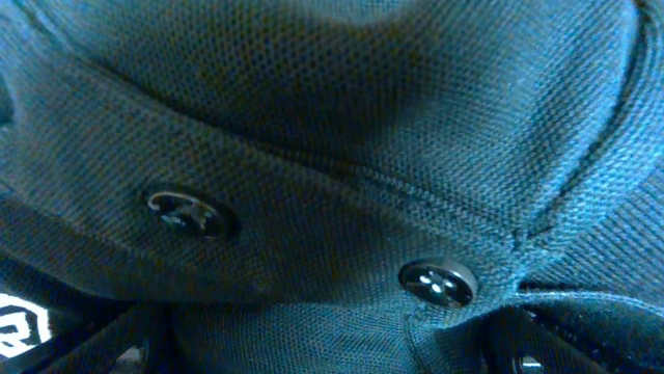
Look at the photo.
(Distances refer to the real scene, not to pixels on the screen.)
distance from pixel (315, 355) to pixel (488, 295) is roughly 1.6 inches
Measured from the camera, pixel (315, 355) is 3.1 inches away.
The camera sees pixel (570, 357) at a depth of 2.6 inches.
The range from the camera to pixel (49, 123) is 2.1 inches.
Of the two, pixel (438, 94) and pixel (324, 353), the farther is pixel (324, 353).
